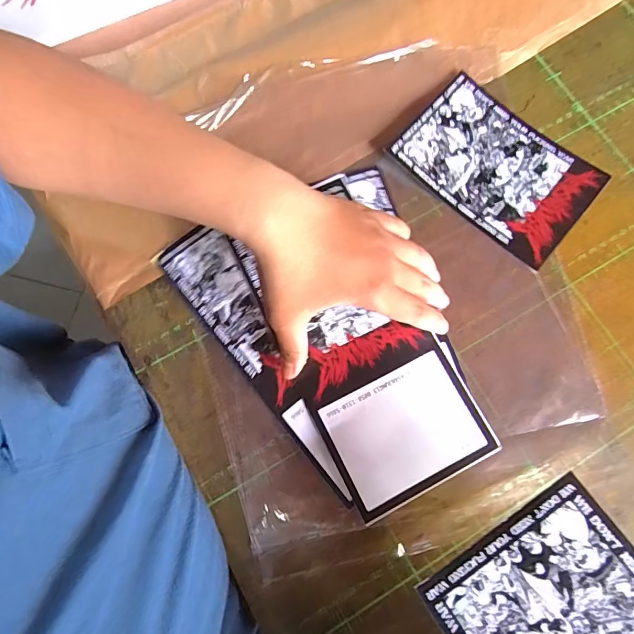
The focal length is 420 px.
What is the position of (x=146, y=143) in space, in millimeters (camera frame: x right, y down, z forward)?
(-87, -89, 214)

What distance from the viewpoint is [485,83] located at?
354 mm

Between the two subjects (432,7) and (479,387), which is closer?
(479,387)

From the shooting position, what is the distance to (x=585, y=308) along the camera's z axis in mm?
310

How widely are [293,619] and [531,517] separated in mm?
157

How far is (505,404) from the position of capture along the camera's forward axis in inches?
11.43

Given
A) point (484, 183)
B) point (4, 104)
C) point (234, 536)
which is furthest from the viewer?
point (484, 183)

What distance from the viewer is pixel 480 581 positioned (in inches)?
8.11

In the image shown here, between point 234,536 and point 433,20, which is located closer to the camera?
point 234,536

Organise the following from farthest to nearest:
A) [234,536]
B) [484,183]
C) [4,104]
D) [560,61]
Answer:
[560,61], [484,183], [234,536], [4,104]

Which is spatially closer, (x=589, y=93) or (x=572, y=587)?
(x=572, y=587)

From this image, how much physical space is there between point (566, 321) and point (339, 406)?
0.583 feet

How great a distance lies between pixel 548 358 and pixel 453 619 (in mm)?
181

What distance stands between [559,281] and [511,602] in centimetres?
21.6

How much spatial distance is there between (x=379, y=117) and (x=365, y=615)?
35.8cm

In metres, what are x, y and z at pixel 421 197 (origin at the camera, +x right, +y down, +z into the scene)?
(0.081, -0.093, 0.327)

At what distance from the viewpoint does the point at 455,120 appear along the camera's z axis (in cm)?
33.9

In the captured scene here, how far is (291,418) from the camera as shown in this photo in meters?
0.285

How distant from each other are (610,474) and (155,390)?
31.4 cm

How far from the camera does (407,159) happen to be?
0.326 meters

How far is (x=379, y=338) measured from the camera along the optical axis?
296 mm

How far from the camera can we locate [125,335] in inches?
11.77

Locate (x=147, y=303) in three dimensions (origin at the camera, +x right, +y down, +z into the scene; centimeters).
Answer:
(-12.4, -1.0, 30.5)
